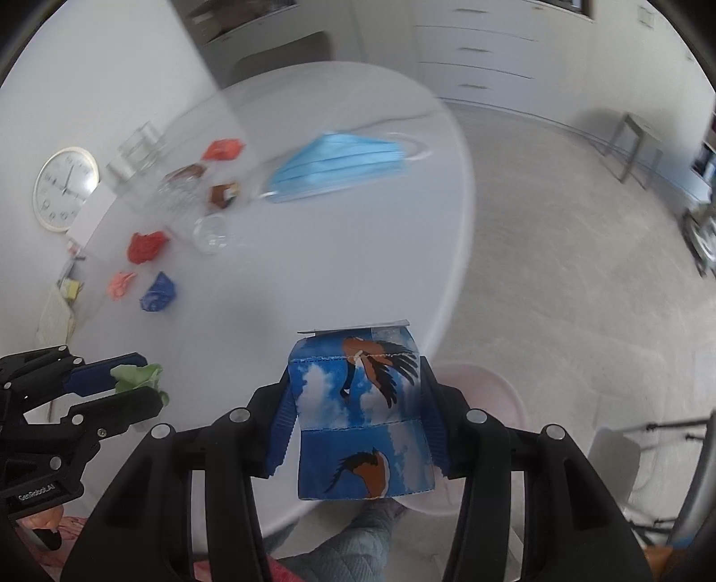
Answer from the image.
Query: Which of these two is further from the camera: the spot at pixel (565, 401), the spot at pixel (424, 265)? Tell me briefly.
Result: The spot at pixel (565, 401) is farther.
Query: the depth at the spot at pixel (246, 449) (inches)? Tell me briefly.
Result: Approximately 2.7 inches.
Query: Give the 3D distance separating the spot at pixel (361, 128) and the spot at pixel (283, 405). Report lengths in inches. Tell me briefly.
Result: roughly 15.6 inches
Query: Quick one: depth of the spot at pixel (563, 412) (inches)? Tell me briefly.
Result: The depth is 28.3 inches.
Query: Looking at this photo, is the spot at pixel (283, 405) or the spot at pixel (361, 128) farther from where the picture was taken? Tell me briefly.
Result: The spot at pixel (361, 128), it's more distant.
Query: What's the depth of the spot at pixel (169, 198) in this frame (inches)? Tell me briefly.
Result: It's 16.5 inches away.
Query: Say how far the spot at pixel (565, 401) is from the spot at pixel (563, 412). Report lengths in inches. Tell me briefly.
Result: They're about 1.6 inches apart.
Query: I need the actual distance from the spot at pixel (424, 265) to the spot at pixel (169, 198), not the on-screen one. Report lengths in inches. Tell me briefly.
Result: roughly 19.2 inches
